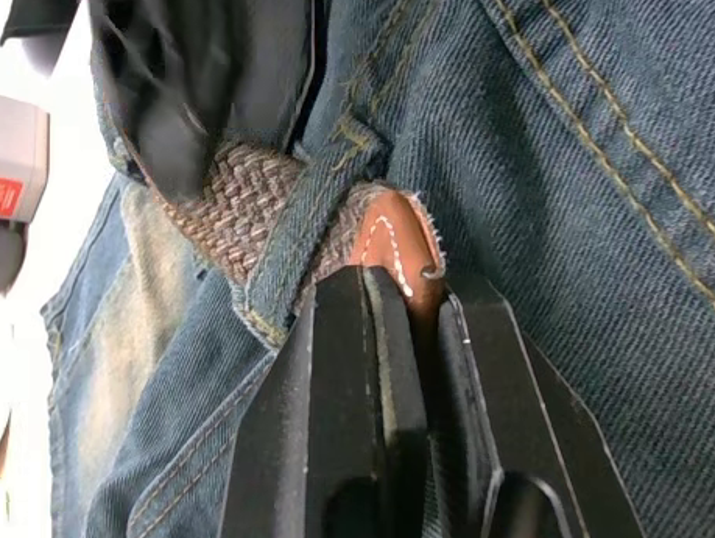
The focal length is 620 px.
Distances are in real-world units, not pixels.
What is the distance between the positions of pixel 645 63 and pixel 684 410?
0.179 feet

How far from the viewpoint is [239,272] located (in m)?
0.127

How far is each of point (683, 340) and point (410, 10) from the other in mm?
86

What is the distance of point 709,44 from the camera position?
8.8 cm

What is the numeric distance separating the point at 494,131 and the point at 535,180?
0.039 feet

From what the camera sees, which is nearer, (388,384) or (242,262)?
(388,384)

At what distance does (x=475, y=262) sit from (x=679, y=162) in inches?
1.43

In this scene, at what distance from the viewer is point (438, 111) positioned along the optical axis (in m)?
0.114

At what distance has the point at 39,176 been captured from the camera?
0.557 m

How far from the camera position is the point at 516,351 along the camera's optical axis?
0.225ft

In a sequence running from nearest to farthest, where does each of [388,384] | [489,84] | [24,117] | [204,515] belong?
[388,384]
[489,84]
[204,515]
[24,117]

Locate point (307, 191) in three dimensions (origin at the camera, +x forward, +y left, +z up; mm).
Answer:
(120, 10, 15)

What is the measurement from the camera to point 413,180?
116 mm

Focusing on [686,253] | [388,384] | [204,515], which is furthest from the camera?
[204,515]

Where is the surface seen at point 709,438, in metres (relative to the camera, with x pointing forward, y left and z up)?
(0.081, -0.047, -0.023)

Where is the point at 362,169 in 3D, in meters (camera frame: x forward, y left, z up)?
(0.119, -0.001, 0.019)

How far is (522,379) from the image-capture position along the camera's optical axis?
65 millimetres

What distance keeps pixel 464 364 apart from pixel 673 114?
0.056 meters

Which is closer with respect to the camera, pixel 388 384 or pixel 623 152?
pixel 388 384

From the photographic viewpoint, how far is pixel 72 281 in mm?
385

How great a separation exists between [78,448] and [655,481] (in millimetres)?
296

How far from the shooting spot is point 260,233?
0.124m

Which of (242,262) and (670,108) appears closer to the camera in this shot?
(670,108)
